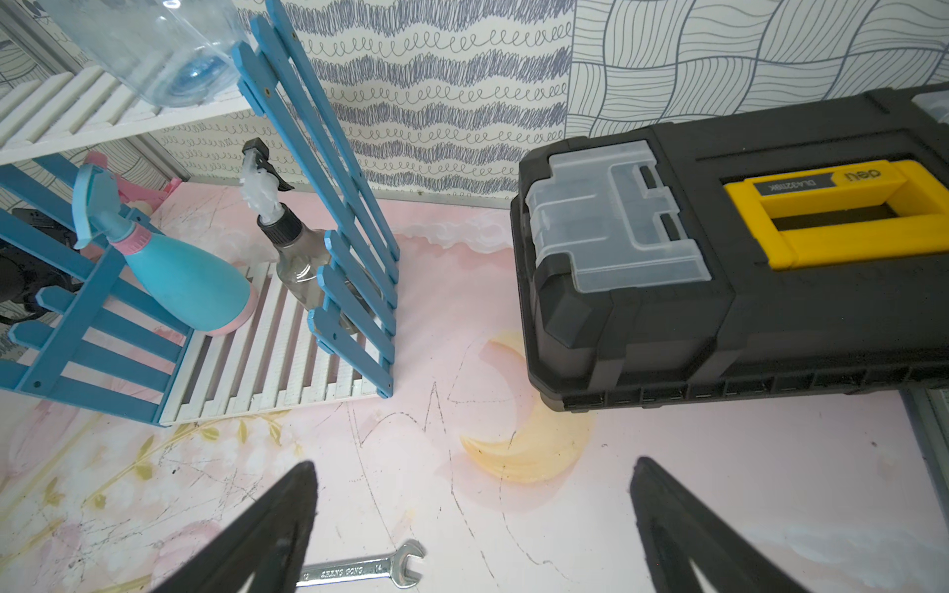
**Question:** If a robot told to pick up whichever of the wrench at pixel x=361, y=569 or the bottle at pixel x=195, y=285 is on the left grabbed the wrong one, which did it grab?
**Answer:** The wrench

**Question:** Starting at the wrench at pixel x=361, y=569 and applying the offset to the bottle at pixel x=195, y=285 twice, on which side of the bottle at pixel x=195, y=285 do you land, right or left?
**Answer:** Left

